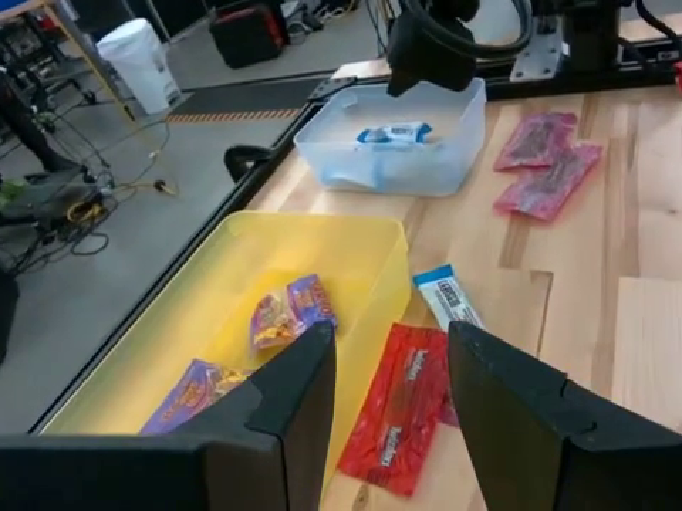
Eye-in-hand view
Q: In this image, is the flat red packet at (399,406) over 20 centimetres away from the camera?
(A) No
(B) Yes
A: (B) Yes
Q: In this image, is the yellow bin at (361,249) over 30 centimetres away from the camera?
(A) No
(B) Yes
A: (B) Yes
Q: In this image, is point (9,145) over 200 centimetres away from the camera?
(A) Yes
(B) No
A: (A) Yes
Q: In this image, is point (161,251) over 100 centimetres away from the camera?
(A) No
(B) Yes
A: (B) Yes
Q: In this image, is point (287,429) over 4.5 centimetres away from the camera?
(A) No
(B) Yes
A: (B) Yes
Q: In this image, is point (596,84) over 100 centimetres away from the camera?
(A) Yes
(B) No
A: (B) No
